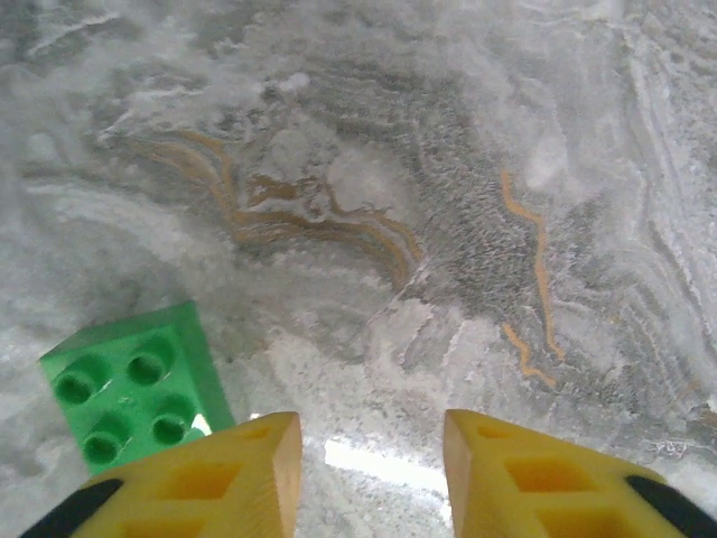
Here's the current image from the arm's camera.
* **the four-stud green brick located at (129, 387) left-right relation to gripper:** left
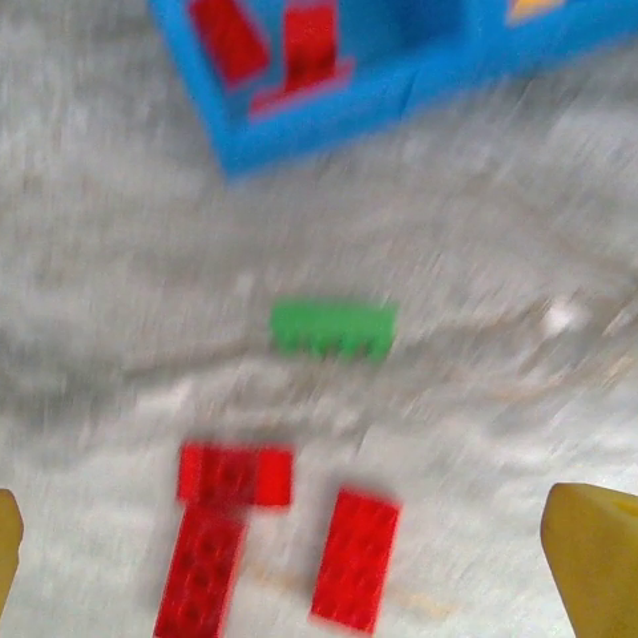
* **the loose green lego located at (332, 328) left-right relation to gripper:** right
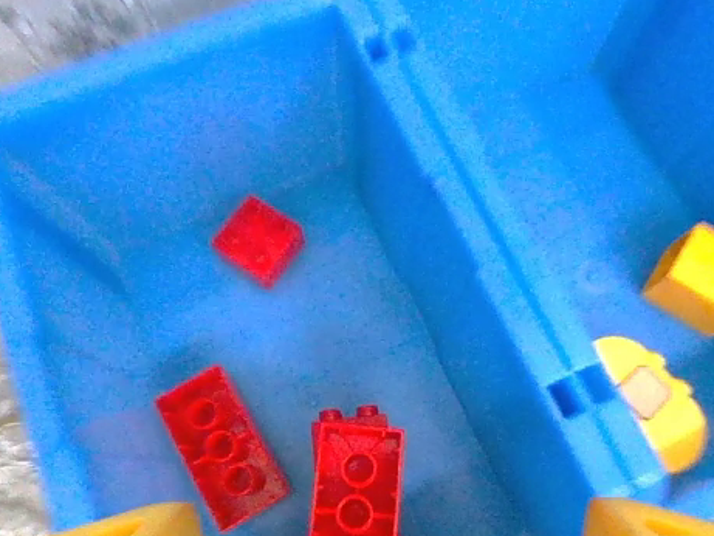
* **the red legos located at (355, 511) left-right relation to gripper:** left
